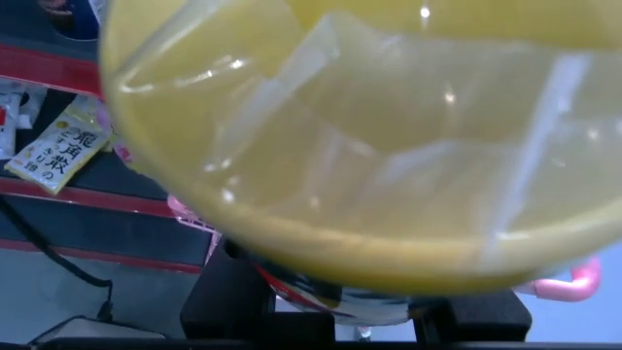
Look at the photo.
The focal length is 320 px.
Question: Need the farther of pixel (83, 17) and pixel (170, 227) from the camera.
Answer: pixel (170, 227)

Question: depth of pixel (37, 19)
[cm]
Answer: 35.8 cm

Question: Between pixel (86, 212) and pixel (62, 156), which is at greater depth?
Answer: pixel (86, 212)

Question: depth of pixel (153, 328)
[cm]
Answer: 104.9 cm

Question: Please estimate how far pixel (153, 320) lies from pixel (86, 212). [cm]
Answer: 41.7 cm

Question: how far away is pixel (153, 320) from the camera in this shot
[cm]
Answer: 105.9 cm

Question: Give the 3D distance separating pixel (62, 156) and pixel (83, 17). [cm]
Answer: 48.5 cm

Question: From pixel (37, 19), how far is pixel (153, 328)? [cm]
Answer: 99.0 cm

